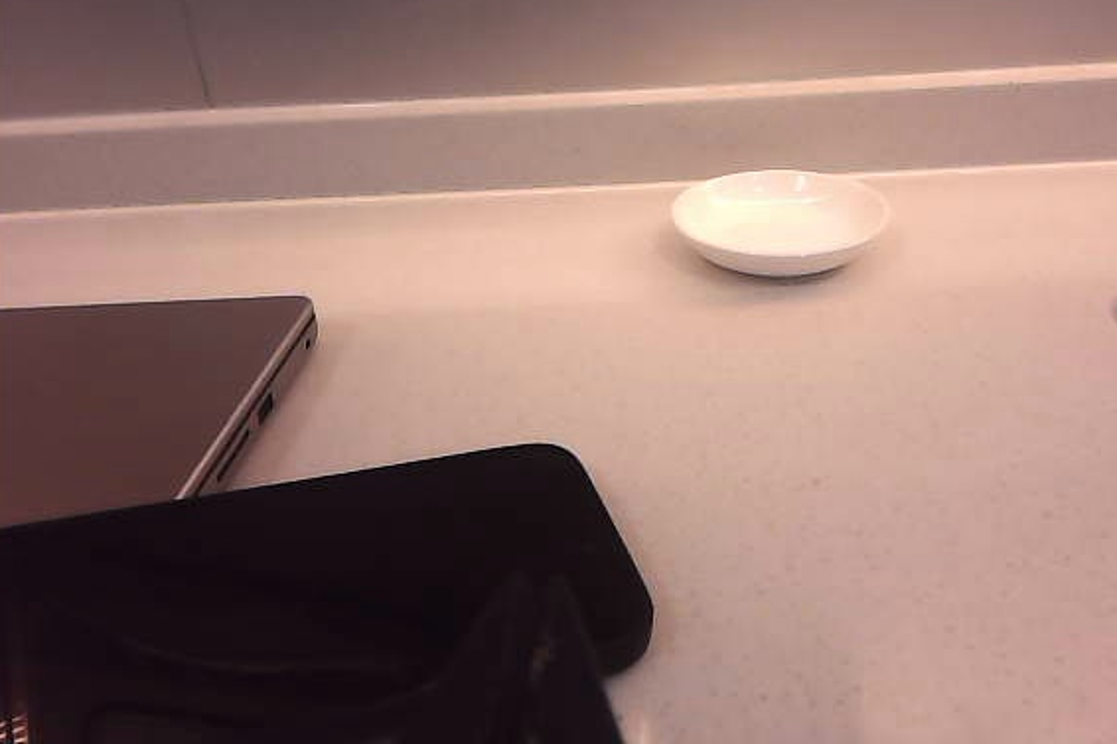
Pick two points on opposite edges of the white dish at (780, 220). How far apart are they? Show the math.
True size ≈ 9.7 cm
Edges: (673, 224), (889, 224)
Size in pixels = 889 − 673 = 216 px
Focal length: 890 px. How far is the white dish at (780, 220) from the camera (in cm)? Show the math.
Distance from the camera = focal length × true size ÷ size in pixels = 890 × 9.7 ÷ 216 = 40.0 cm
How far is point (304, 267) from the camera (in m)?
0.434
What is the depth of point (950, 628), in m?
0.223
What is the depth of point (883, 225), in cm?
40.2
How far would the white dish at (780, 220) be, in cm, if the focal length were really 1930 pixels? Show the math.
Distance from the camera = focal length × true size ÷ size in pixels = 1930 × 9.7 ÷ 216 = 86.7 cm
